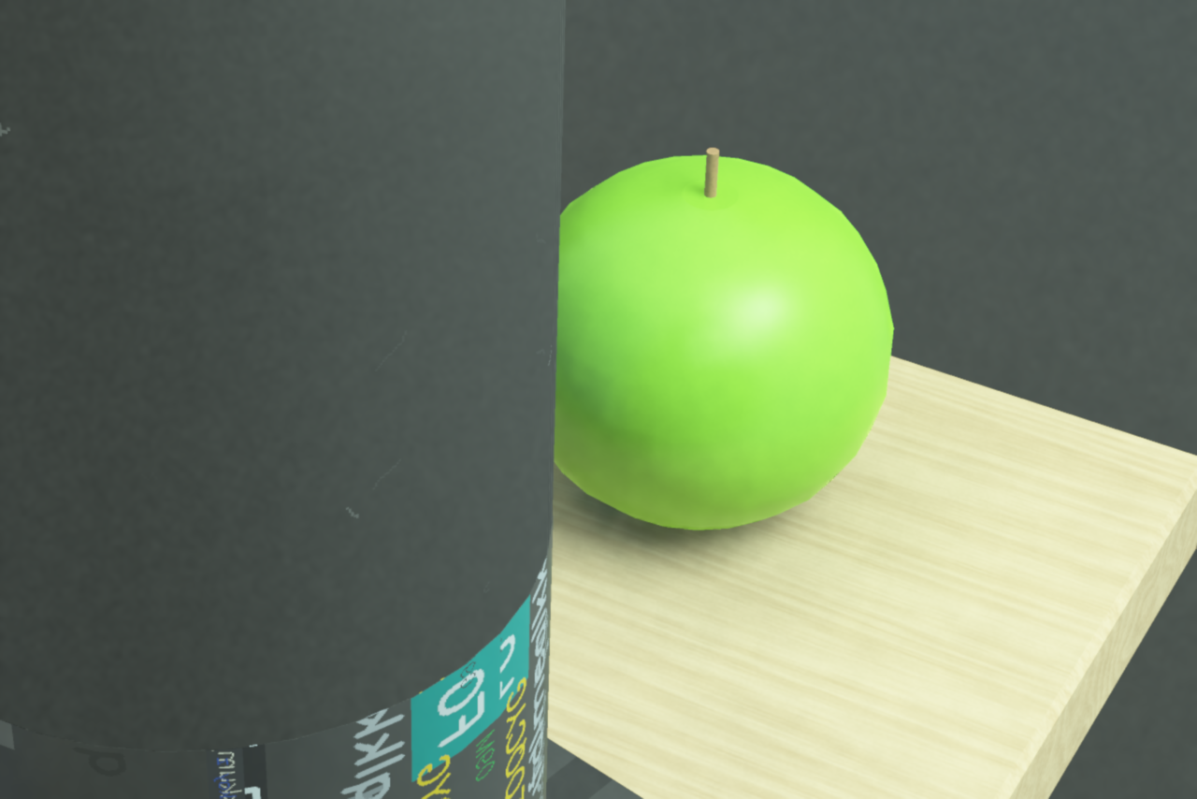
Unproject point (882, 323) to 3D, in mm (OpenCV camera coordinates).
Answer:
(57, -15, 600)

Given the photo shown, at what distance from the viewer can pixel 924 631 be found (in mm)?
600

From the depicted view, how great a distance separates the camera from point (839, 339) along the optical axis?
1.925ft

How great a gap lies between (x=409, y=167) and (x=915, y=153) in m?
0.647

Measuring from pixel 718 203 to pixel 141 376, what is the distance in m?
0.291

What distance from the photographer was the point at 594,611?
60.3 centimetres

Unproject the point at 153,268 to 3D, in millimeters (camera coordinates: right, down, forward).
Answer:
(-45, -13, 303)

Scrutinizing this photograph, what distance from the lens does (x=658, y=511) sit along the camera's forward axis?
1.966 ft

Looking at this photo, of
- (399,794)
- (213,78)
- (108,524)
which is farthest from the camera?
(399,794)

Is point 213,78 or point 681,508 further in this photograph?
point 681,508

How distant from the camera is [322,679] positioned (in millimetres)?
342

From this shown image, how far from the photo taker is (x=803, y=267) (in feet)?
1.921

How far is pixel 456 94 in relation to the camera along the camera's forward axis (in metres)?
0.309

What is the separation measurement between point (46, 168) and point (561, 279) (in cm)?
29.9

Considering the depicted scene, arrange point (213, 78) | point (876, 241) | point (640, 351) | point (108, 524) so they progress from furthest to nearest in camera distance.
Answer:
point (876, 241) → point (640, 351) → point (108, 524) → point (213, 78)

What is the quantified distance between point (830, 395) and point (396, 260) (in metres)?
0.282

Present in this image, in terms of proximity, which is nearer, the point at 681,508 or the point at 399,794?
the point at 399,794

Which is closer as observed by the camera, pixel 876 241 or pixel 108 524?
pixel 108 524

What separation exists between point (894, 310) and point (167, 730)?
2.154 feet

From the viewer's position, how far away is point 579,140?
1.004 m

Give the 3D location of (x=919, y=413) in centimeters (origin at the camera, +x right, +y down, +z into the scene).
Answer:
(7.1, 0.3, 65.8)

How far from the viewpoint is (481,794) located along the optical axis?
373 mm

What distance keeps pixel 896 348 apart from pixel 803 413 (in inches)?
15.99
